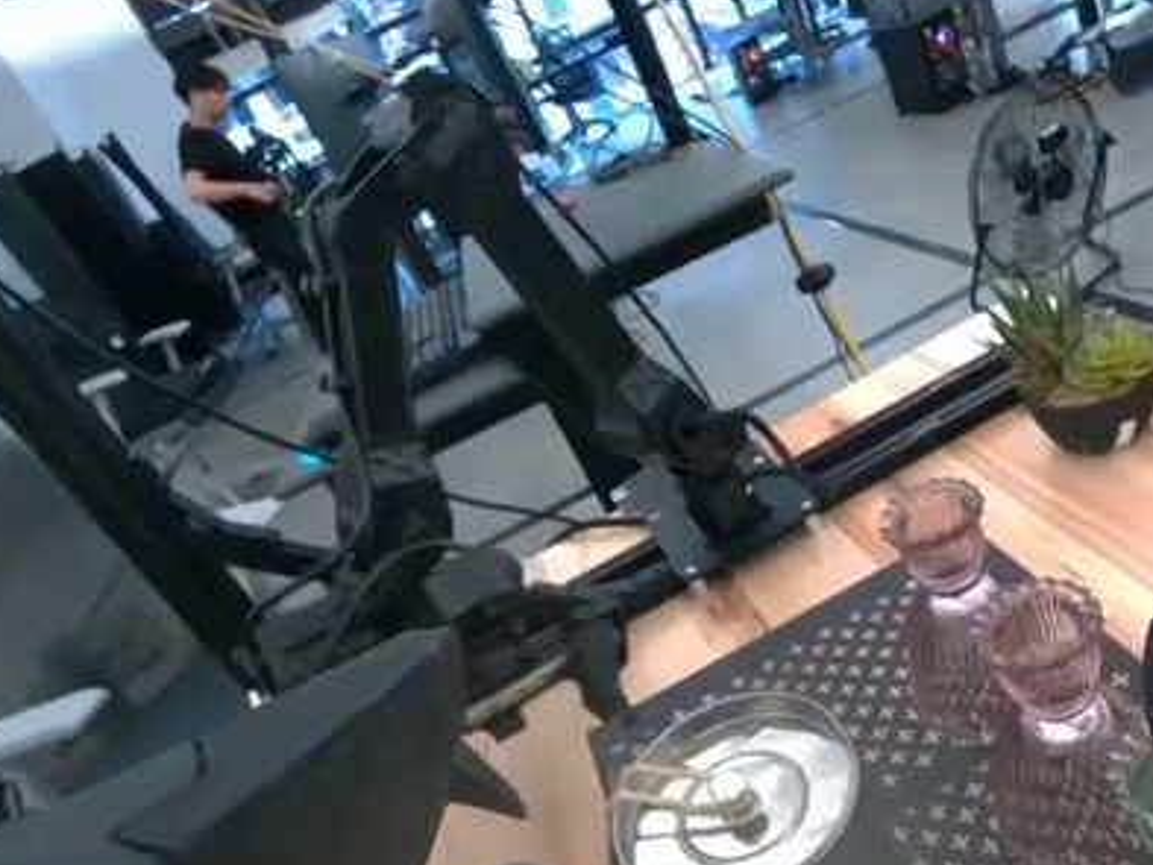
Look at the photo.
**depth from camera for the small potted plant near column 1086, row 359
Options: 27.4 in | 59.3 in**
27.4 in

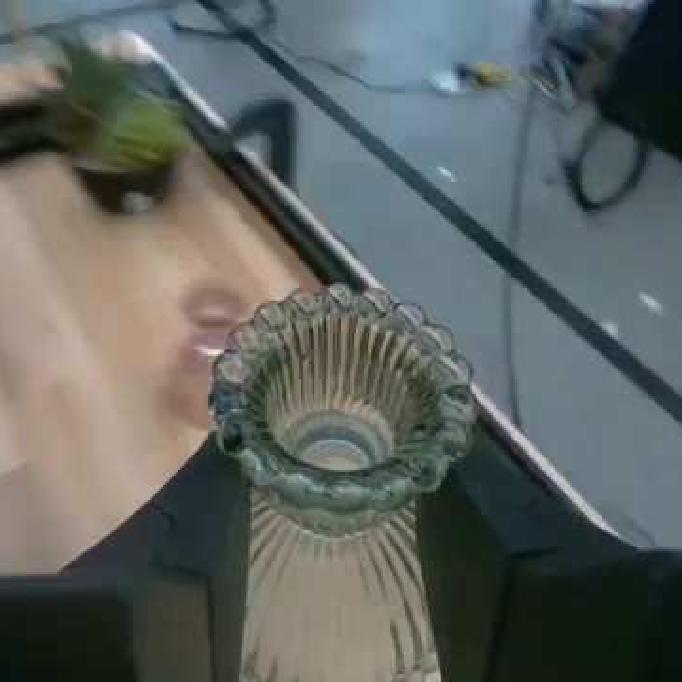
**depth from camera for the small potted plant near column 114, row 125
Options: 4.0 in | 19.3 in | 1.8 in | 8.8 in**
19.3 in

